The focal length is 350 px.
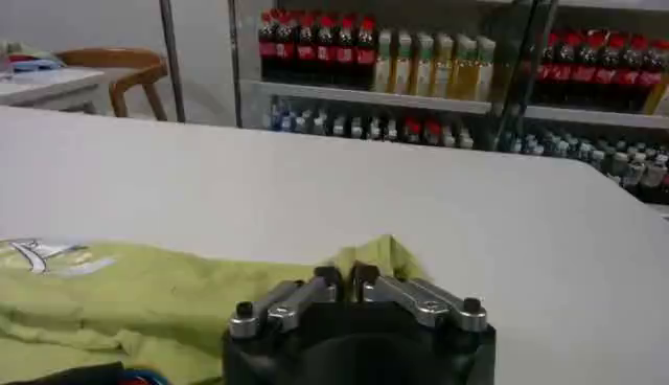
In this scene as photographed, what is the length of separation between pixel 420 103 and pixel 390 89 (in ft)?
0.405

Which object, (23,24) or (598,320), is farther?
(23,24)

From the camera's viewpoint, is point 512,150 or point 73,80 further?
point 512,150

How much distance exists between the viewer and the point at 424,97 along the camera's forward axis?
1250 millimetres

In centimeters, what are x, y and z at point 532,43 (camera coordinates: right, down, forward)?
(60.4, -48.4, 106.7)

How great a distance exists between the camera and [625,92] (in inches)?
47.13

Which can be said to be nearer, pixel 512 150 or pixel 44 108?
pixel 44 108

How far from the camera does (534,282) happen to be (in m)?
0.313

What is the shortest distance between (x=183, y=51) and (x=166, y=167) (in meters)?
1.692

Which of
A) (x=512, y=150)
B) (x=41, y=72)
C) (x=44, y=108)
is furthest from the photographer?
(x=512, y=150)

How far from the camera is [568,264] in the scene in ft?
1.118

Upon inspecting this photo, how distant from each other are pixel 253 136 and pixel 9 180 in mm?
327

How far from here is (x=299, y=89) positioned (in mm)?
1286

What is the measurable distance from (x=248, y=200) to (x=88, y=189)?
0.639ft

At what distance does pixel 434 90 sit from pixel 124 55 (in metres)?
1.457

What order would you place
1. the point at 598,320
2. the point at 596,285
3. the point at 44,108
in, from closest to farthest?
the point at 598,320, the point at 596,285, the point at 44,108

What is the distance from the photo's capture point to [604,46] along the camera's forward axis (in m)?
1.148

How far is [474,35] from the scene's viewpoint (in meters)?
1.453

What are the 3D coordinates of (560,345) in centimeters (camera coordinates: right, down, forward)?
(16.5, 10.8, 25.4)

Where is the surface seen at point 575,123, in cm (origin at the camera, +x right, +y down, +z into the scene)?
(97.3, -30.8, 140.8)

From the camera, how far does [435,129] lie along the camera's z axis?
1.344m

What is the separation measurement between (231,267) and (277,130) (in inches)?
45.97

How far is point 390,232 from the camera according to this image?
14.63 inches
